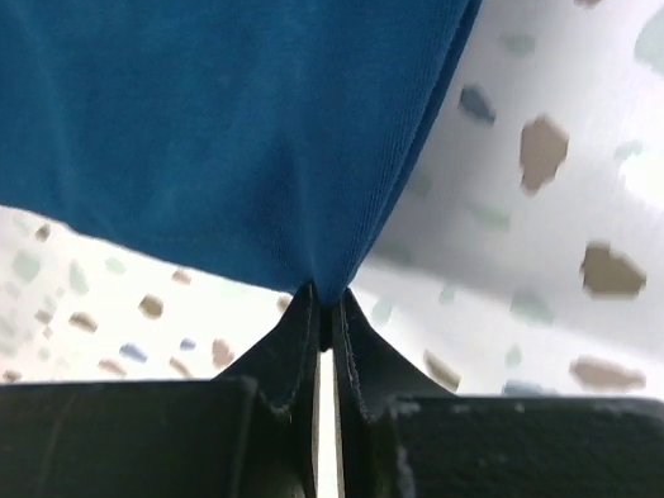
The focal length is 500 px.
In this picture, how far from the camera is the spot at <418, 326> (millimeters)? That's 176 mm.
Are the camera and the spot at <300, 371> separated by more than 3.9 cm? Yes.
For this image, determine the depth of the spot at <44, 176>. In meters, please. Roughly 0.181 m.
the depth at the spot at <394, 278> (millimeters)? Approximately 169 mm.
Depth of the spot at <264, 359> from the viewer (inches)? Around 3.6 in.
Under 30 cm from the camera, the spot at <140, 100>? Yes.
